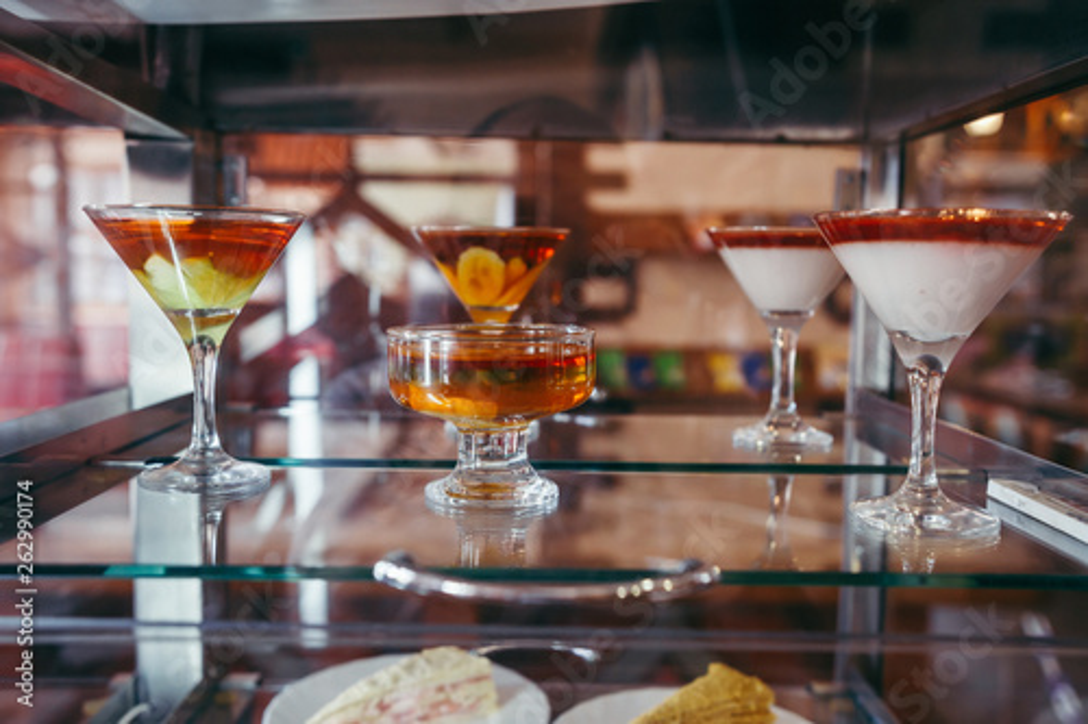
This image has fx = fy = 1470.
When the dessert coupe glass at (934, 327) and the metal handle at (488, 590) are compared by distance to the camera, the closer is the metal handle.
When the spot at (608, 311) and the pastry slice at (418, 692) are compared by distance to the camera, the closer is the pastry slice at (418, 692).
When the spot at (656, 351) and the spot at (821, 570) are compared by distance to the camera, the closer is the spot at (821, 570).
